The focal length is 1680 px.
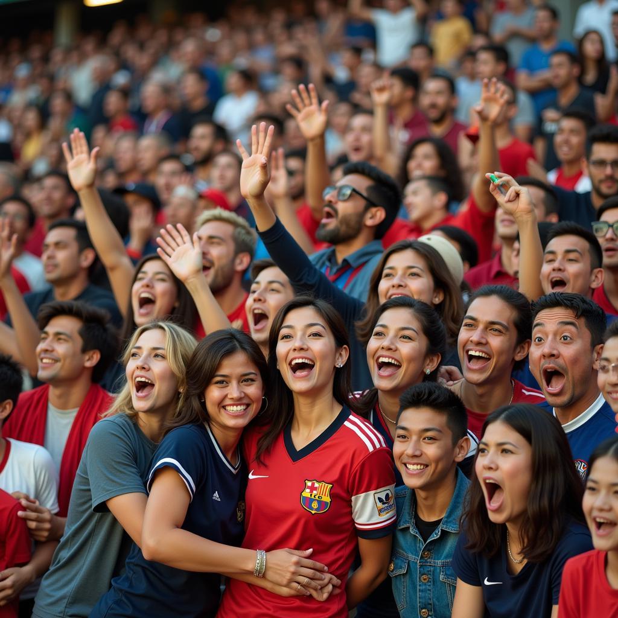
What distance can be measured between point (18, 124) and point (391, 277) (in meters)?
20.5

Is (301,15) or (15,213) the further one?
(301,15)

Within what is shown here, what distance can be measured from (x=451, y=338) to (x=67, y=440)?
2.18 m

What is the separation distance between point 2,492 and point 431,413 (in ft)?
8.20

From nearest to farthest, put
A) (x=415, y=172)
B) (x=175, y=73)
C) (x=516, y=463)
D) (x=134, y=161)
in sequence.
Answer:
(x=516, y=463), (x=415, y=172), (x=134, y=161), (x=175, y=73)

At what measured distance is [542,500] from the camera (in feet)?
19.6

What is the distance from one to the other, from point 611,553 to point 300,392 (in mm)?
2270

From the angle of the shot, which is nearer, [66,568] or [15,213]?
[66,568]

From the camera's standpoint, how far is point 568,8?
897 inches

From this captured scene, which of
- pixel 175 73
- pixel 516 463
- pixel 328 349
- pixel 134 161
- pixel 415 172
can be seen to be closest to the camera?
pixel 516 463

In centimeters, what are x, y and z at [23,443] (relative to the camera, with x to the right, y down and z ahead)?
(-151, 71, 887)

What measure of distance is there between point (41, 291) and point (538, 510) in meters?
7.45

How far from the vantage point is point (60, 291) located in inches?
484

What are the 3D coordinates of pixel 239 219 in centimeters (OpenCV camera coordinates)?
(-48, -62, 1157)

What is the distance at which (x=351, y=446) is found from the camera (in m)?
7.11

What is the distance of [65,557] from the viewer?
786 cm

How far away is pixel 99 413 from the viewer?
9085 mm

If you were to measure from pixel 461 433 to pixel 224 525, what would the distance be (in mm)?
1120

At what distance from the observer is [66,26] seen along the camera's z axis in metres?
37.3

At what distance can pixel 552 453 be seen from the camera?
6.03m

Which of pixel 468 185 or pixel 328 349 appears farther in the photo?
pixel 468 185

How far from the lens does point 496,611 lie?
622cm

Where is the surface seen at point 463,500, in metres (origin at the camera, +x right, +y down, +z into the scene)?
(0.63, 0.78, 6.89)
